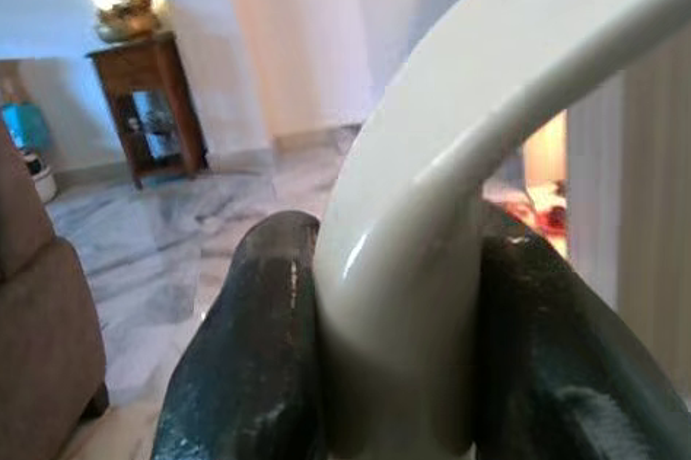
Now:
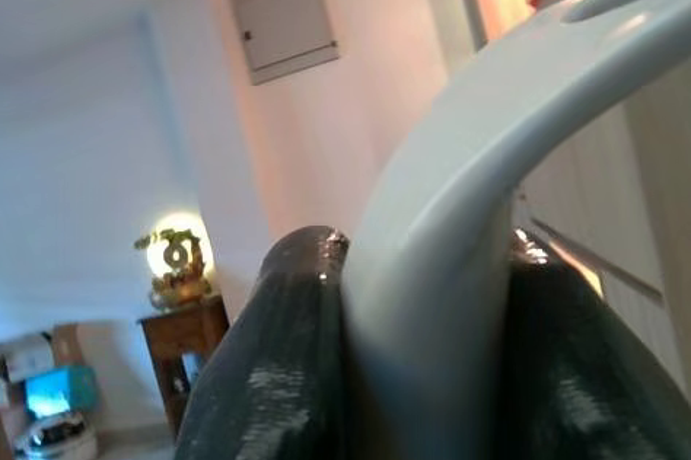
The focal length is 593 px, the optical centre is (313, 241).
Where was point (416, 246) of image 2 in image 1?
moved
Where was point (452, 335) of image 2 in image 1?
on the gripper
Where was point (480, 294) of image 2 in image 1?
on the gripper
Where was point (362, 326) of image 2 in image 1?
moved
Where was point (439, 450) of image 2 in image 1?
on the gripper
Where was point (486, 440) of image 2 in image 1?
on the gripper
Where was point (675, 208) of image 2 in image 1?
out of view
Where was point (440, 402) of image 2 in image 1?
on the gripper
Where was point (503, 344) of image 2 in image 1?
on the gripper
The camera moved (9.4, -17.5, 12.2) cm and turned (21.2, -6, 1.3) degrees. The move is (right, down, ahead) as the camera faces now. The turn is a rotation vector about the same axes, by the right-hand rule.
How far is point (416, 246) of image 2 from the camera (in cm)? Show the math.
Same point in image 1: it moved, so can't triangulate
Depth by eye ~ 5.9 cm
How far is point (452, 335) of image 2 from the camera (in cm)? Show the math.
Same point in image 1: it moves with the camera, so can't triangulate
Depth by eye ~ 6.2 cm
